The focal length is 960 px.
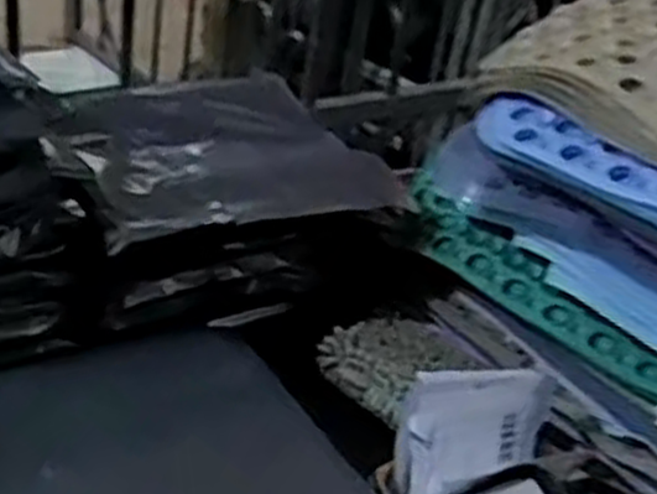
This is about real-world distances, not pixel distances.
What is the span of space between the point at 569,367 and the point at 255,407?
315mm

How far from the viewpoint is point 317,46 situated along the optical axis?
2458 mm

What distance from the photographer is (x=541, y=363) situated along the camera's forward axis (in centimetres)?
101.1

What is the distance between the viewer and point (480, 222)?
1.053 meters

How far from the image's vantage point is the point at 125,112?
3.520 ft

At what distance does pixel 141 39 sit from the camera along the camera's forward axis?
2840mm

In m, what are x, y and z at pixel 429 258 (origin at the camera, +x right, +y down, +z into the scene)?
(0.107, 0.015, 1.091)

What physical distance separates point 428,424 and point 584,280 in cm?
22.8

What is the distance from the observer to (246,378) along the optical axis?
90.8 cm

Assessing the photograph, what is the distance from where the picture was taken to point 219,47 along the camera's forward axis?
108.25 inches

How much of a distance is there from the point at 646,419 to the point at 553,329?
4.88 inches

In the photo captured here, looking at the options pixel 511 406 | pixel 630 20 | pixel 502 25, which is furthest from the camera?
pixel 502 25

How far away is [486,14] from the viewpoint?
66.97 inches

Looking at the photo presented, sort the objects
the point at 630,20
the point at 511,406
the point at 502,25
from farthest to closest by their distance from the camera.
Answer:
the point at 502,25, the point at 630,20, the point at 511,406

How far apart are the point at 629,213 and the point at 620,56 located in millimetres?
154

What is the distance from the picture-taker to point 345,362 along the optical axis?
3.279 feet

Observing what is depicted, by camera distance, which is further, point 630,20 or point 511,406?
point 630,20

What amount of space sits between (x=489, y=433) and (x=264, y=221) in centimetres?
30.3

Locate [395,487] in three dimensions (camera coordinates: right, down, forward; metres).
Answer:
(0.058, 0.210, 0.843)

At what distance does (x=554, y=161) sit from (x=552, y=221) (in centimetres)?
5.8

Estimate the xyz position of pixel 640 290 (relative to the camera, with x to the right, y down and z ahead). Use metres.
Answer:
(0.270, 0.042, 0.907)
